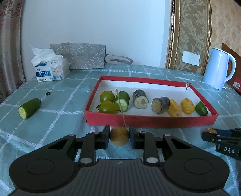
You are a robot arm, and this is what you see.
Q: How much distance separates the camera from the spot at <175, 183> (cm)? Leave out the unit.
A: 3.8
Q: Which is further into the scene, the red tray located at <150, 120> or the tissue pack located at <50, 71>?
A: tissue pack
Q: depth of the grey paper bag located at <81, 56>
(in cm) Leave out the unit.
A: 48.0
Q: How far are the tissue pack located at <50, 71> and the grey paper bag located at <81, 56> from each other (cm)? Leave out the unit.
A: 17.3
Q: Please tell me the depth of the brown longan located at <119, 137> as seen from the camera. (in cm) Leave out the unit.
A: 12.6
Q: Pick the nearer of the spot at <146, 47> and the spot at <129, 120>.
A: spot at <129, 120>
Q: Less than 29 cm between the lens and the spot at <157, 35>? Answer yes or no.
A: No
